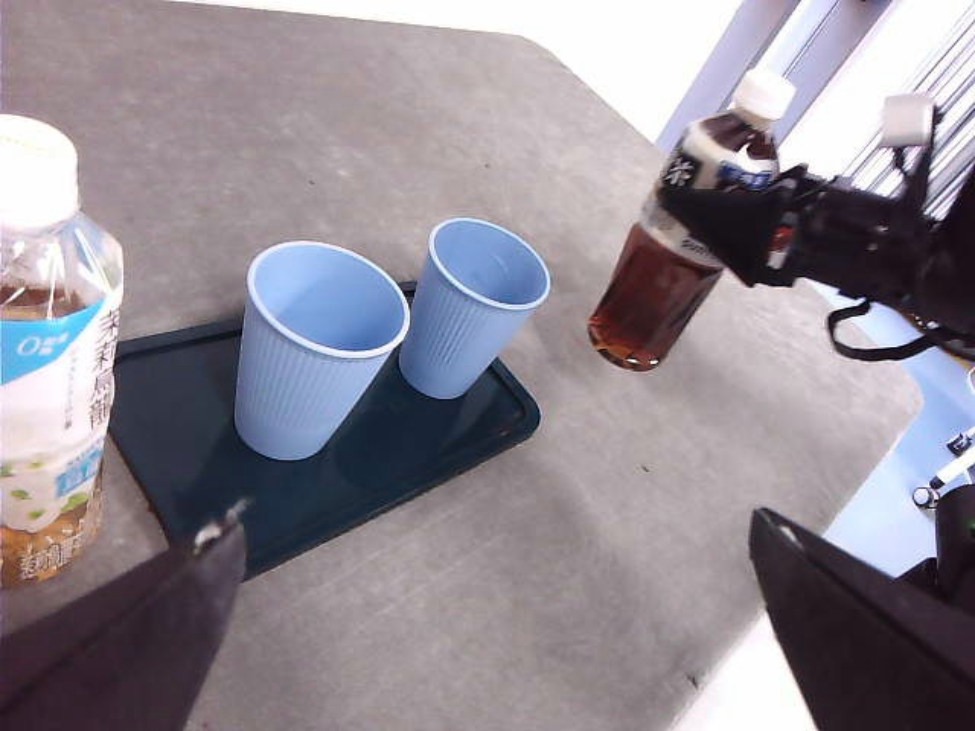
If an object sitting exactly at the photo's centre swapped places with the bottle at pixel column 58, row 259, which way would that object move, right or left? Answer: left
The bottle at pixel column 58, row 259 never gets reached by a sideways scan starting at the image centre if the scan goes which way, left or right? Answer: right
